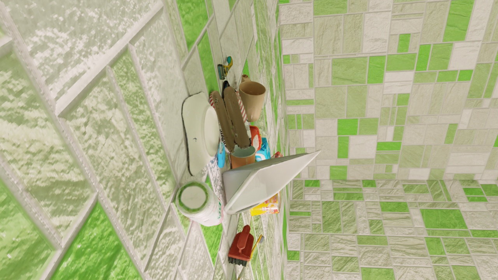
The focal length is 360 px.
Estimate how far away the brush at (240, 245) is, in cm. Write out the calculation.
Edges: (247, 224), (237, 264)
Actual size across the line of sight ≈ 12.4 cm
Apparent size = √((247 − 237)² + (264 − 224)²) = 41 px
Distance from the camera = focal length × actual size / apparent size = 360 × 12.4 / 41 = 108.9 cm
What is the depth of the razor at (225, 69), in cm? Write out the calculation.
Edges: (231, 56), (219, 79)
Actual size across the line of sight ≈ 7.1 cm
Apparent size = √((231 − 219)² + (79 − 56)²) = 26 px
Distance from the camera = focal length × actual size / apparent size = 360 × 7.1 / 26 = 98.3 cm
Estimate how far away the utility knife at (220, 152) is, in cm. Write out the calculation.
Edges: (221, 141), (220, 168)
Actual size across the line of sight ≈ 6.3 cm
Apparent size = √((221 − 220)² + (168 − 141)²) = 27 px
Distance from the camera = focal length × actual size / apparent size = 360 × 6.3 / 27 = 84.0 cm
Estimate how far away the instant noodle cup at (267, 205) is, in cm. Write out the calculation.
Edges: (250, 215), (279, 197)
Actual size across the line of sight ≈ 13.3 cm
Apparent size = √((279 − 250)² + (215 − 197)²) = 34 px
Distance from the camera = focal length × actual size / apparent size = 360 × 13.3 / 34 = 140.8 cm
